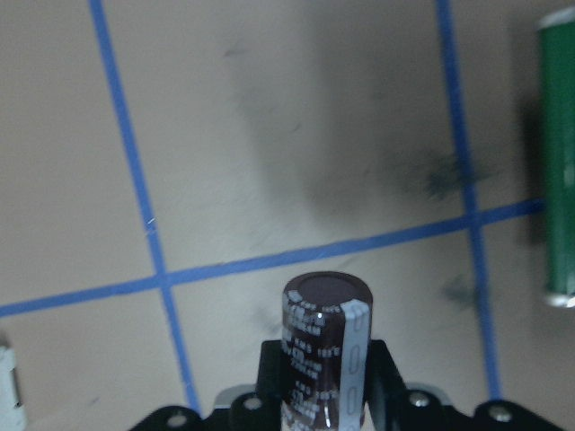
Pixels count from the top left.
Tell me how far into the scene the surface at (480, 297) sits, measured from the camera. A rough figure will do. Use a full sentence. Along the camera's viewing axis, the surface at (480, 297) is 32 centimeters out.
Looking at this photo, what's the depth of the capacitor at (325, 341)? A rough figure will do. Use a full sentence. From the viewpoint of this photo, the capacitor at (325, 341) is 13 centimeters away.
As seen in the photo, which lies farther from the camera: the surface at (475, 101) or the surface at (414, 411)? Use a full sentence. Out of the surface at (475, 101) and the surface at (414, 411), the one further from the camera is the surface at (475, 101).
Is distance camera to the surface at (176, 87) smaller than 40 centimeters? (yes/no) yes
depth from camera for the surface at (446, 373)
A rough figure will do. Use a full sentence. Seen from the camera, the surface at (446, 373) lies at a depth of 33 centimeters.
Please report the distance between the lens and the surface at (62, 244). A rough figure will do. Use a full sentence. The surface at (62, 244) is at a depth of 33 centimeters.
